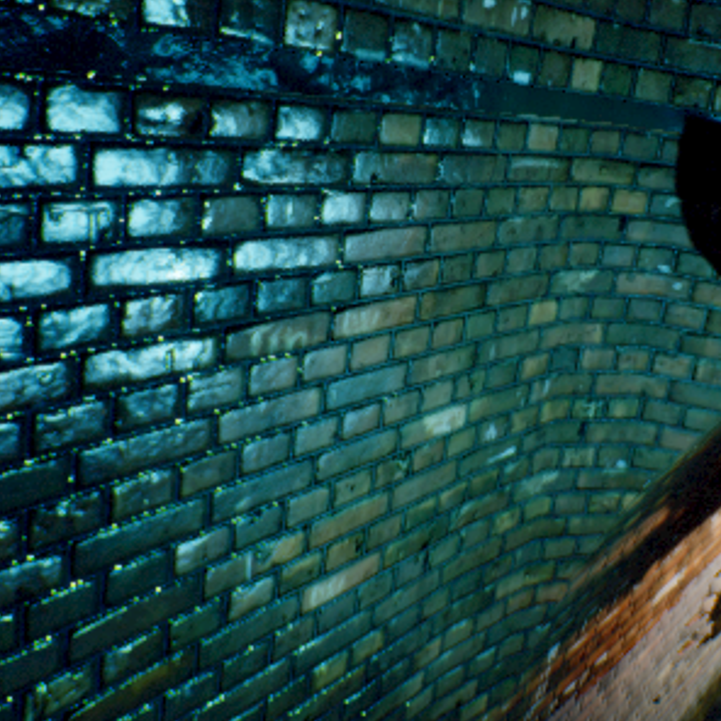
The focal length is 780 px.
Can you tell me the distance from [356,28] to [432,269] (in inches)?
26.4

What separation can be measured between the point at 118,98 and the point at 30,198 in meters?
0.21

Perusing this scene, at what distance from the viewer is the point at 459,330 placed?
221cm

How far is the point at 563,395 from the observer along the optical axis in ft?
8.69

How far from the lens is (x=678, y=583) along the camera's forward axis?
4.27m

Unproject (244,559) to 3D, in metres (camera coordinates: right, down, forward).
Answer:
(-0.24, 0.43, 1.98)

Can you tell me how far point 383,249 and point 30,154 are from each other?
0.82 metres

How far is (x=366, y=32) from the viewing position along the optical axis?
63.6 inches

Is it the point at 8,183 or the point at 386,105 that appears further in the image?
the point at 386,105

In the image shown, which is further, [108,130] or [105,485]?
[105,485]

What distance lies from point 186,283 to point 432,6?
83cm

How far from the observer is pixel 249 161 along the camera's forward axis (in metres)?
1.56

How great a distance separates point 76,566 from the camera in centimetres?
168

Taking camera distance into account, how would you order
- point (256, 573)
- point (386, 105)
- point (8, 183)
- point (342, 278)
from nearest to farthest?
point (8, 183) < point (386, 105) < point (342, 278) < point (256, 573)

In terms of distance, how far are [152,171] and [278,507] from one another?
88 cm

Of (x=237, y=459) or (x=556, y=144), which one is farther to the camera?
(x=556, y=144)

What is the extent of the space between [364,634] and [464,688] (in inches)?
28.0

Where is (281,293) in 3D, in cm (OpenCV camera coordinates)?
(-16, -16, 174)

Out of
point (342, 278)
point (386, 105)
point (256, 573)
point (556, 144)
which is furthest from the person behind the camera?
point (556, 144)

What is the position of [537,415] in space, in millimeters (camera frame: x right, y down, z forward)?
(600, 173, 2606)

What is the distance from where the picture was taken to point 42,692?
175 centimetres

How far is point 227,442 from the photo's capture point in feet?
5.93

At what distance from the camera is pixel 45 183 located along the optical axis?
52.9 inches
